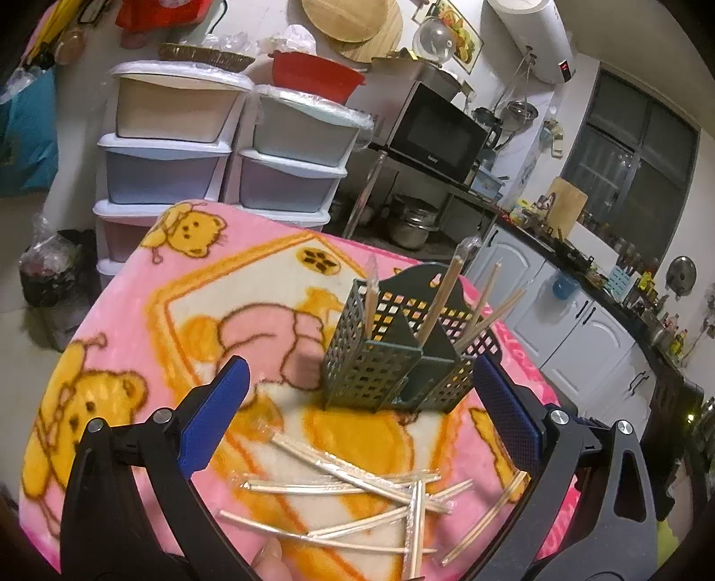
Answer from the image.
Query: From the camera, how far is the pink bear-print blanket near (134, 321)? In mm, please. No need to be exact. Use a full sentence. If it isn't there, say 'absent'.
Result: The pink bear-print blanket near (134, 321) appears at a camera distance of 242 mm.
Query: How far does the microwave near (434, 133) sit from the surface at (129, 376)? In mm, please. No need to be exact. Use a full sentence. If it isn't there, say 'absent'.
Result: The microwave near (434, 133) lies at a distance from the surface at (129, 376) of about 998 mm.
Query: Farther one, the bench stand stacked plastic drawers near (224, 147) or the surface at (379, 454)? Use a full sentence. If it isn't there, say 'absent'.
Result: Comparing the bench stand stacked plastic drawers near (224, 147) with the surface at (379, 454), the object at greater depth is the bench stand stacked plastic drawers near (224, 147).
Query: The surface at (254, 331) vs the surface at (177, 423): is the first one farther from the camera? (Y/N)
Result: Y
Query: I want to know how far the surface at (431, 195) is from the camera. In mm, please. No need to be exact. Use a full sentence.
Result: From where the picture was taken, the surface at (431, 195) is about 1695 mm away.
